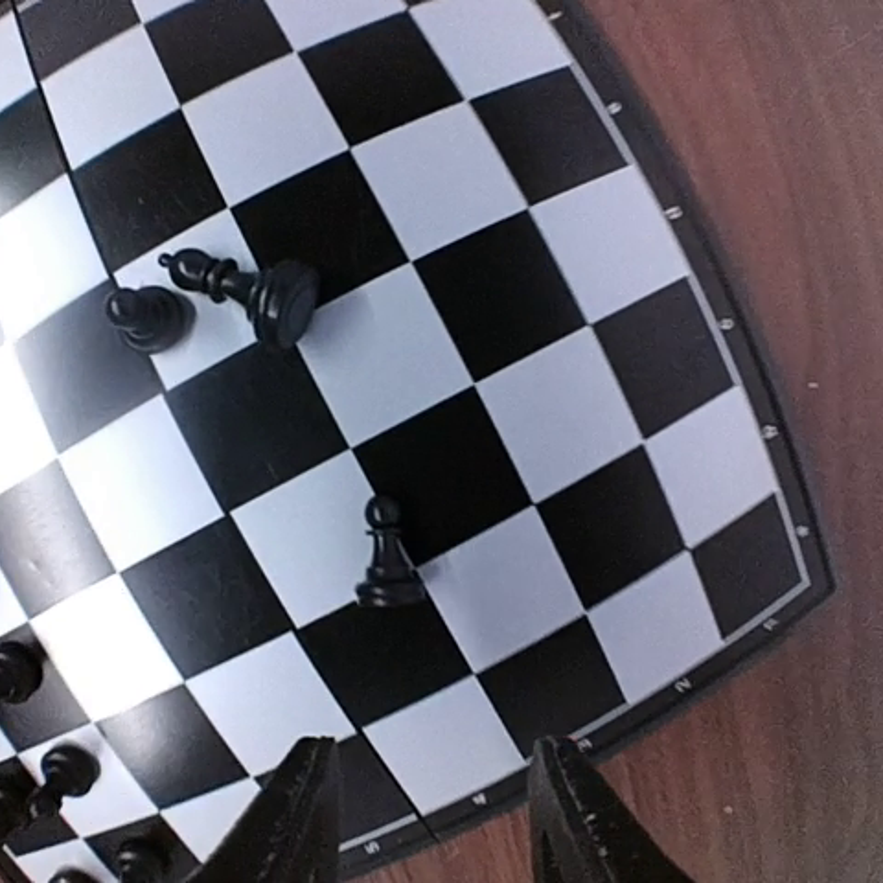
gripper pushed 0.1 metres where it points... still short of the upright pawn at (390, 563)? Answer in JSON. Answer: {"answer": false}
How far left/right must the TCP travel to sit in line with the upright pawn at (390, 563), in m? Answer in JSON. Count left as positive. Answer: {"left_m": 0.01}
